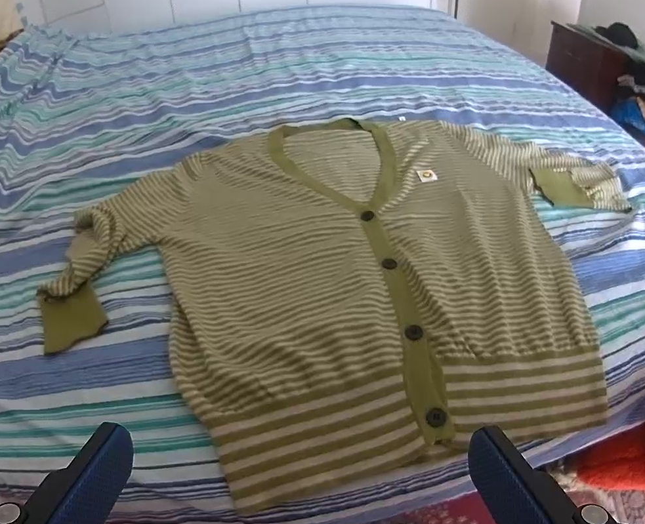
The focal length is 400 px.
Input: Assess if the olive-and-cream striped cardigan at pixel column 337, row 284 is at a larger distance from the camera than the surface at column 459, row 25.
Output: No
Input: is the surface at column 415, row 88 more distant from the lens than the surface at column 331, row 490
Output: Yes
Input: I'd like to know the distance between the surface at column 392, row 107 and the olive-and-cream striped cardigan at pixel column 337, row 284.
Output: ~43.3 cm
